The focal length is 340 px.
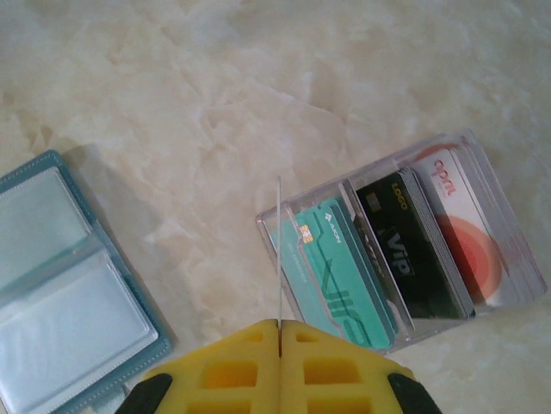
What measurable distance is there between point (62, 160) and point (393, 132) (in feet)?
0.781

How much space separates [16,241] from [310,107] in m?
0.220

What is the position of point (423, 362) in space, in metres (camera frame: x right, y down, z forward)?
(0.104, 0.108, 0.238)

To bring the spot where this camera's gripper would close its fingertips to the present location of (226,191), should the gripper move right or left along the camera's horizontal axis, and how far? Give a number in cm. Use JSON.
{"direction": "left", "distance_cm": 3.5}

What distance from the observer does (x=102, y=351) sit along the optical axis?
21.3 cm

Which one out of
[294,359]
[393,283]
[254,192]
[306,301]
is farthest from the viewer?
[254,192]

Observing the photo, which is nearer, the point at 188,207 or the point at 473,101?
the point at 188,207

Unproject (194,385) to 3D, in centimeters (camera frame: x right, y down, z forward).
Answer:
(-1.5, 3.1, 6.0)

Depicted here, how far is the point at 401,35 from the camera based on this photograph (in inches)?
10.59

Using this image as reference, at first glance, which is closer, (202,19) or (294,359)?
(294,359)

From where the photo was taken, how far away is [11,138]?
9.18 inches

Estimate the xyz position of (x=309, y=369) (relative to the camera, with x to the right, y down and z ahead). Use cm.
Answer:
(0.7, 3.3, 7.0)

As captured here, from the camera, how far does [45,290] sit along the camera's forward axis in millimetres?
214

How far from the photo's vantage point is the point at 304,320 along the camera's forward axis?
22.9cm

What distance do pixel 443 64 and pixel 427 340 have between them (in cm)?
21.3

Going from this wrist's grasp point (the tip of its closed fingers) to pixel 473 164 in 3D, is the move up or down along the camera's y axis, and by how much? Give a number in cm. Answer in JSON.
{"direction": "up", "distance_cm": 5.9}

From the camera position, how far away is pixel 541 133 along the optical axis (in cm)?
26.9

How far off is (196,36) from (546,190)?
29.6 cm

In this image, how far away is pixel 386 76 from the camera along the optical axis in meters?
0.263

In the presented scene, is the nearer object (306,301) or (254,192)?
(306,301)

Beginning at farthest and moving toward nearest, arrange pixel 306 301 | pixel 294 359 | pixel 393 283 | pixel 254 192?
pixel 254 192, pixel 306 301, pixel 393 283, pixel 294 359

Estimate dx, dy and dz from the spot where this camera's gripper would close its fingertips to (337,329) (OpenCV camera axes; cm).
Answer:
(3.7, 3.8, 11.6)

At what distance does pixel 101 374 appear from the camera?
0.212 meters

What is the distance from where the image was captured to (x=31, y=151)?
0.233 metres

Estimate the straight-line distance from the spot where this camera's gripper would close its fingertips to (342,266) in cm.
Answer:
11.0

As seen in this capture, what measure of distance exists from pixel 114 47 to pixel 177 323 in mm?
205

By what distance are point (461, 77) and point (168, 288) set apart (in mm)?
277
